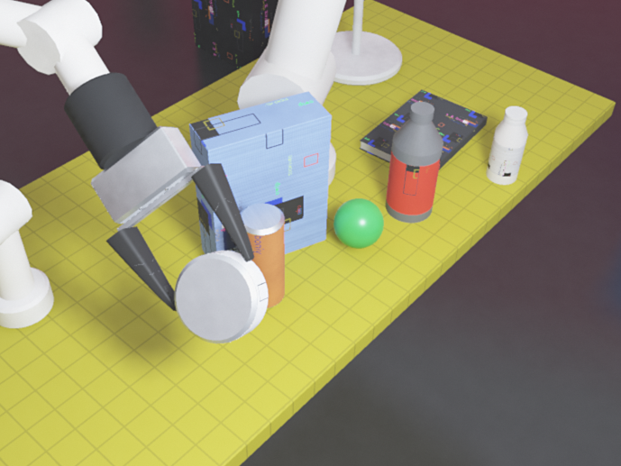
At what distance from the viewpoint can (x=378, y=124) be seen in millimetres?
1232

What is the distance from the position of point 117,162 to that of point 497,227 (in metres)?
1.405

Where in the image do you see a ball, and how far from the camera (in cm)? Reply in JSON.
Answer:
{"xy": [359, 223], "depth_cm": 100.8}

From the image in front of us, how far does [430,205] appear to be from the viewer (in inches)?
42.81

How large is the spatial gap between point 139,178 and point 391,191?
42.9 centimetres

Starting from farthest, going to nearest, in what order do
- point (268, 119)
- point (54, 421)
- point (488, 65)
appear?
point (488, 65) → point (268, 119) → point (54, 421)

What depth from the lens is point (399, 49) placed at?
1431mm

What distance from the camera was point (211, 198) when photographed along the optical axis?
727 mm

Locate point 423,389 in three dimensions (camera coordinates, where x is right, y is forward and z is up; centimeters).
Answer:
(23.3, 163.0, -32.5)

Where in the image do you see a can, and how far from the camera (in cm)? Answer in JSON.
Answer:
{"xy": [268, 246], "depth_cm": 89.7}

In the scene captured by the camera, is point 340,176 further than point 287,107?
Yes

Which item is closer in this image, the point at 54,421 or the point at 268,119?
the point at 54,421

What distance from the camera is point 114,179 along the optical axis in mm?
754

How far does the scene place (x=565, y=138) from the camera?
4.079 feet

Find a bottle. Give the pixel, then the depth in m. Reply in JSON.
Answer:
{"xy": [507, 147], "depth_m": 1.111}

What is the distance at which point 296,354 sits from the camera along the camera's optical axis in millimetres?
924

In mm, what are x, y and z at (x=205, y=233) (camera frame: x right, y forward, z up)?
(-133, 1001, -1)

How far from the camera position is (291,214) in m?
1.000

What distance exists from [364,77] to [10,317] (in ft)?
2.298

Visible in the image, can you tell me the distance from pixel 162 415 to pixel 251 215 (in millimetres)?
241
